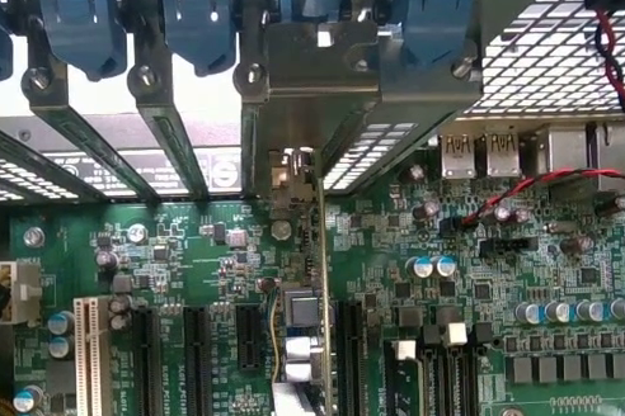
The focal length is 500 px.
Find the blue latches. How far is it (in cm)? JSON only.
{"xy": [202, 13], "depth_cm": 8.3}
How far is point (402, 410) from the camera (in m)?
0.204
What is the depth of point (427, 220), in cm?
20.8
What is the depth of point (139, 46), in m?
0.094
